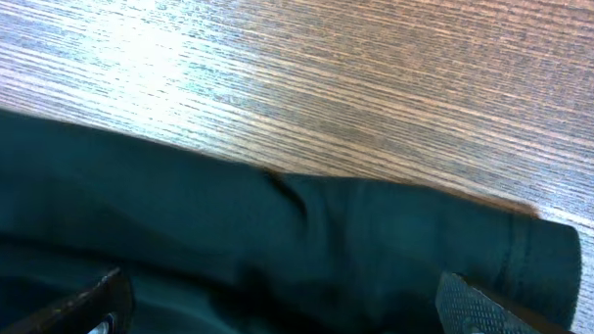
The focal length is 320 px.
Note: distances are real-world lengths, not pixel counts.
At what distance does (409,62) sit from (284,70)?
0.163 ft

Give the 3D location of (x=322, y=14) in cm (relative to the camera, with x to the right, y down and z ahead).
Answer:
(1.0, -6.1, 12.6)

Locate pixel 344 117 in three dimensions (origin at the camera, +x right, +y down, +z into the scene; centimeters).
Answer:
(2.0, -2.0, 13.0)

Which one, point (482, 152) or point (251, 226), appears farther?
point (251, 226)

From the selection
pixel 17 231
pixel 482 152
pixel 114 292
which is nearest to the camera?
pixel 114 292

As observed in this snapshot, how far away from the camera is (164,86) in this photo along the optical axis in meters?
0.144

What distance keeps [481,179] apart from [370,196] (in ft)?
0.141

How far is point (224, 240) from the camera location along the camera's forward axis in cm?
14.5

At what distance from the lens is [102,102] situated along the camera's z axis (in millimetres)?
151

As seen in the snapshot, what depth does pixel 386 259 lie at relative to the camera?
0.430 ft

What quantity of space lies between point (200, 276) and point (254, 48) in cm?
10.8

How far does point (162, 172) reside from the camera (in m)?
0.149

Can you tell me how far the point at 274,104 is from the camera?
13.5 centimetres

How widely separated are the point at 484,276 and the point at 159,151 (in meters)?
0.149

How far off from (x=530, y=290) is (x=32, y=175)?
23.4cm

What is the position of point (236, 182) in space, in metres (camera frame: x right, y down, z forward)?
(-0.027, 0.007, 0.142)

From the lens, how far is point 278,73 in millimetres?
133

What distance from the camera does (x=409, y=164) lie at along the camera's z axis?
0.128 m

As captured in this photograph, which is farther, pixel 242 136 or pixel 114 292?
pixel 242 136

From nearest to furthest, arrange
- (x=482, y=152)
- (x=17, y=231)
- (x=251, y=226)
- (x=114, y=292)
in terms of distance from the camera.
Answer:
(x=114, y=292)
(x=482, y=152)
(x=251, y=226)
(x=17, y=231)

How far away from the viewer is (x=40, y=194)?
0.162 m

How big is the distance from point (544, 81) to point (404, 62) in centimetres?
4.9

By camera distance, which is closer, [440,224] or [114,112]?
[440,224]
